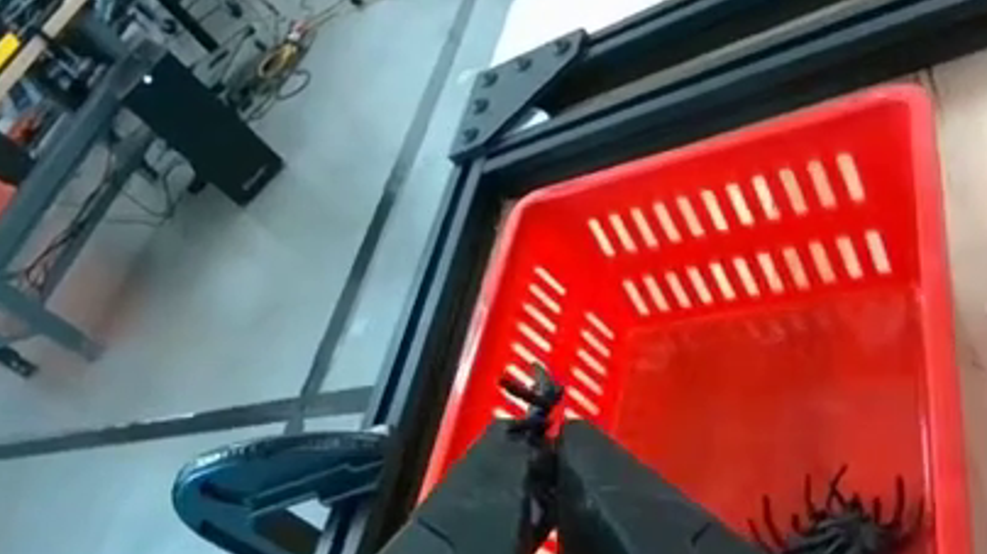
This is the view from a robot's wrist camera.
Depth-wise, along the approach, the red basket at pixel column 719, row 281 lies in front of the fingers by 5.1 inches.
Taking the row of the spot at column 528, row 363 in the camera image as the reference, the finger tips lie below it.
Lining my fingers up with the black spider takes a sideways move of 2.9 inches right.
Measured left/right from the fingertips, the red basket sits 2.5 inches right.
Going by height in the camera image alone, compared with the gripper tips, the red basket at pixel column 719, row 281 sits higher.
